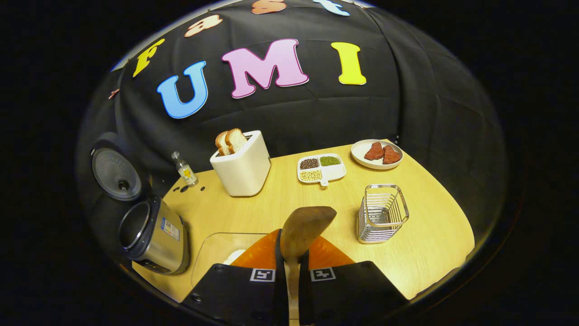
Q: Between the brown wooden spoon @ (305, 228) and the white toaster @ (242, 167), which is further from where the shot was taken?
A: the white toaster
Q: Taking the surface at (229, 75) as the reference, how far behind it is the surface at (210, 122) in depth?
A: 10.9 cm
Q: Which is at less depth: the surface at (262, 59) or the surface at (331, 83)?
A: the surface at (262, 59)
Q: Measure the white toaster @ (242, 167) to the brown wooden spoon @ (305, 228), straight line.
A: 32.9 cm
Q: Do you think the surface at (342, 256) or the surface at (376, 75) is closer to the camera?
A: the surface at (342, 256)
